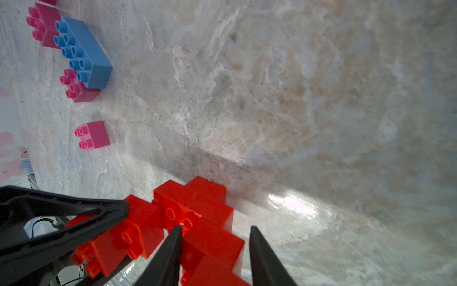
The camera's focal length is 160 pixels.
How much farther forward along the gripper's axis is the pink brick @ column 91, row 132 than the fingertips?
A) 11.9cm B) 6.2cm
A
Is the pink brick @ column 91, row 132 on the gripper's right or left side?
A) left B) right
A
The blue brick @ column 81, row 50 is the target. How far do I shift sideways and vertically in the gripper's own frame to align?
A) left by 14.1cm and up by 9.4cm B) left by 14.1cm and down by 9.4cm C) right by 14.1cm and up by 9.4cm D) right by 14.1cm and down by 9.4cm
A
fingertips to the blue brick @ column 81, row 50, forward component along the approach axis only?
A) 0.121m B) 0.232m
A
